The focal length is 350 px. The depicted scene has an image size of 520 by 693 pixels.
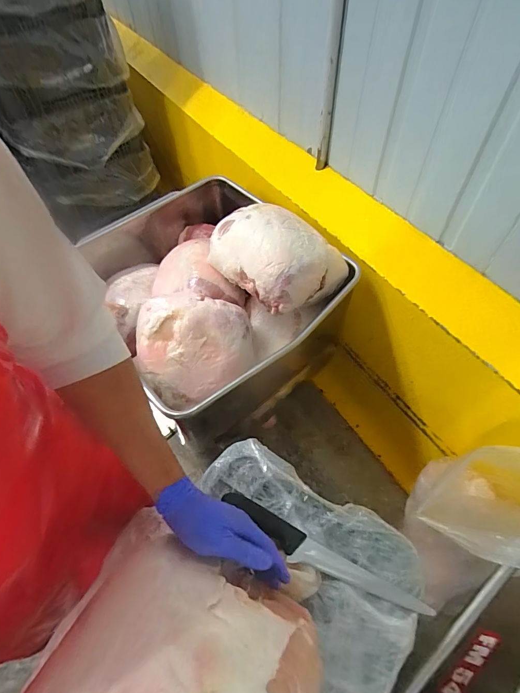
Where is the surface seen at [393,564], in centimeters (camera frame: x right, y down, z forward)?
(19.8, 32.2, 51.6)

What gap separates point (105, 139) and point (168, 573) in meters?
1.786

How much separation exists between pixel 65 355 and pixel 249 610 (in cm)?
33.3

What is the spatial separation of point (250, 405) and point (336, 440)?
1.579 feet

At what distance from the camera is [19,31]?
4.000 ft

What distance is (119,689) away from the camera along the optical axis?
315 millimetres

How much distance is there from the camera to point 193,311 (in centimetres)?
81.7

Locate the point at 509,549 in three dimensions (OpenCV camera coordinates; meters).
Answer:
(0.389, 0.316, 0.545)

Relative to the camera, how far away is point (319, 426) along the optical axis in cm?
138.5

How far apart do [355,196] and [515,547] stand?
3.123ft

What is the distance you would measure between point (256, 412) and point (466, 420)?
564 mm

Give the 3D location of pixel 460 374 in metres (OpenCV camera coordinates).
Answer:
(0.492, 0.069, 0.858)

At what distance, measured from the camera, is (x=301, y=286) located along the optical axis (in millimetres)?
830

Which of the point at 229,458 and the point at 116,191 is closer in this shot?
the point at 229,458

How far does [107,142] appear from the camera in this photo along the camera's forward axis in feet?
5.261

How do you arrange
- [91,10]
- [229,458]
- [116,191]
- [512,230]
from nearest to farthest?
[229,458]
[512,230]
[91,10]
[116,191]

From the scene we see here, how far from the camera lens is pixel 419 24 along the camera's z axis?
68.9 cm

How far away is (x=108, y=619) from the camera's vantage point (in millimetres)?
371

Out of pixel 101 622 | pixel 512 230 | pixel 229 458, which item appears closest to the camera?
pixel 101 622

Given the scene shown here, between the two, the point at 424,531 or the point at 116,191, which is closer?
the point at 424,531

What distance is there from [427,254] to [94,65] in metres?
1.415

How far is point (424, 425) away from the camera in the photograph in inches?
42.30

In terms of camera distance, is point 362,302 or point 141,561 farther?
point 362,302
